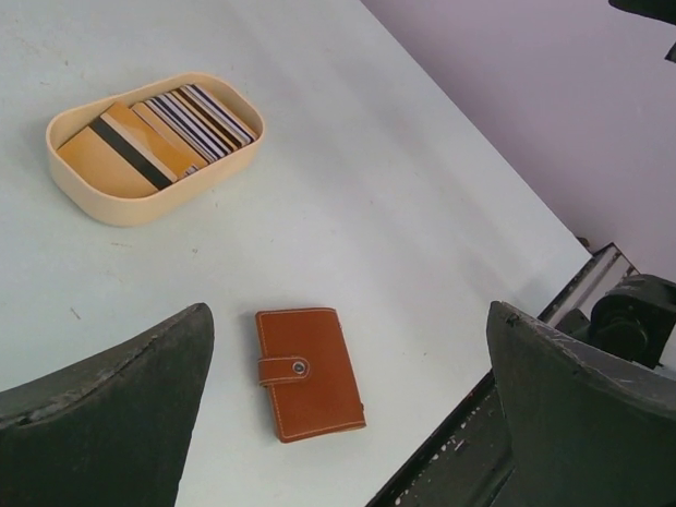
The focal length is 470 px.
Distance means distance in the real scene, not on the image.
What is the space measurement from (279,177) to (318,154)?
70 mm

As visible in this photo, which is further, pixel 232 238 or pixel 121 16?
pixel 121 16

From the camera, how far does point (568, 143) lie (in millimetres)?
721

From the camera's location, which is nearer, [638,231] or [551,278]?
[551,278]

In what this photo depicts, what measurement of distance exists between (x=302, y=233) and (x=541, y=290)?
325 millimetres

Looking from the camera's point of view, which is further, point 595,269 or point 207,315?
point 595,269

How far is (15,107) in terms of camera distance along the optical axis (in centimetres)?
40.9

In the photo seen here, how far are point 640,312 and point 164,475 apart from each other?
43.5cm

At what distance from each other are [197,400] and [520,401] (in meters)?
0.088

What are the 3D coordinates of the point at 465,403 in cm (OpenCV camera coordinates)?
(12.2, 14.4, 44.4)

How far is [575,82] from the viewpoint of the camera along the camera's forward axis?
683 millimetres

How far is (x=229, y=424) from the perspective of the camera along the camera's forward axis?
34.2 cm

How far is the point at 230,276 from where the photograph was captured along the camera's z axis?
16.08 inches

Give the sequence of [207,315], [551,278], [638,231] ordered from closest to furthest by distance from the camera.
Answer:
1. [207,315]
2. [551,278]
3. [638,231]

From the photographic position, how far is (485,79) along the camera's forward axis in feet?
2.535

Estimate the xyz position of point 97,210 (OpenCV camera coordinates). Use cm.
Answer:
(-18.6, -3.3, 36.8)

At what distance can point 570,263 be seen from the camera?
0.650m

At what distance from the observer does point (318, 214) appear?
1.615ft

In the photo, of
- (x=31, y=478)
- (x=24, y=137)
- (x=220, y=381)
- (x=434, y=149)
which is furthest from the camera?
(x=434, y=149)

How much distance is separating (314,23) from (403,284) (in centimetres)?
44.0

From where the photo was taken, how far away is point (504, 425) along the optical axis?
1.457 feet

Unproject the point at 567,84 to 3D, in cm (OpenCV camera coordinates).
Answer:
(34.5, -25.4, 69.1)

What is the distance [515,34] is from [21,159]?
0.678 m
